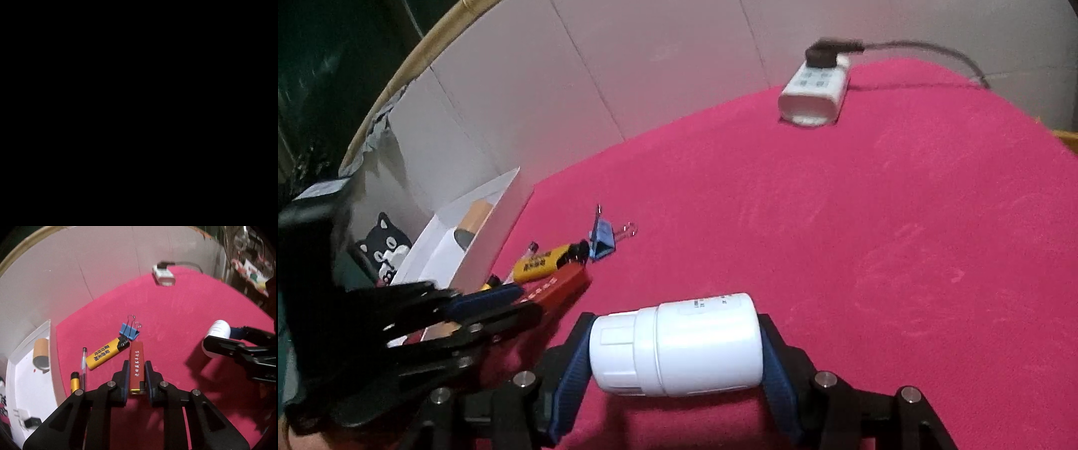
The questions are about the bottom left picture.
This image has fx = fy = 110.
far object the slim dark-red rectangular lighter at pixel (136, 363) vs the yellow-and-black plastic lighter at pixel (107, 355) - the yellow-and-black plastic lighter
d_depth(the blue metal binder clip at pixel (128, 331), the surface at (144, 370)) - 6.2 cm
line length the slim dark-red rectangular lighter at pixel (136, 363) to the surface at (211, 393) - 12.4 cm
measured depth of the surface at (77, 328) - 22.1 cm
